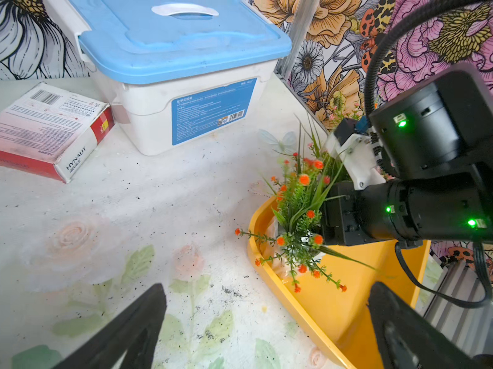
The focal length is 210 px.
which way does the small red-and-white carton at (x=41, y=137) need to move to get to the potted gypsophila? left or right?
right
Imagine someone sliding the blue lid over to the small red-and-white carton at (x=41, y=137). Right or left, in the image?
left
In screen terms, is the blue lid up or down from the small red-and-white carton at (x=41, y=137)?
up
Toward the potted gypsophila in the image: is the blue lid moved up or down?
down
